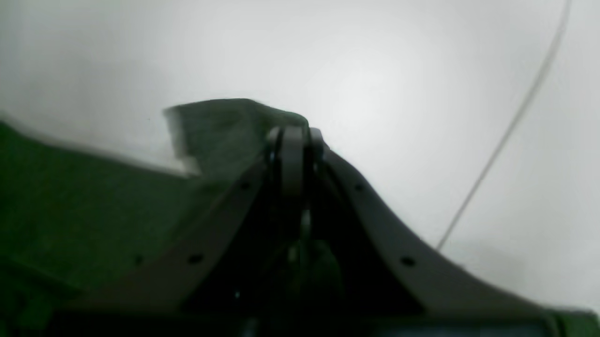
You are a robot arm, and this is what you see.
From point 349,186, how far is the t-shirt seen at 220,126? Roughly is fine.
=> 77 millimeters or so.
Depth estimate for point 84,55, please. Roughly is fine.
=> Approximately 140 millimeters.
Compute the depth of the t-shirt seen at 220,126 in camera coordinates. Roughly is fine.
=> About 129 millimeters from the camera.
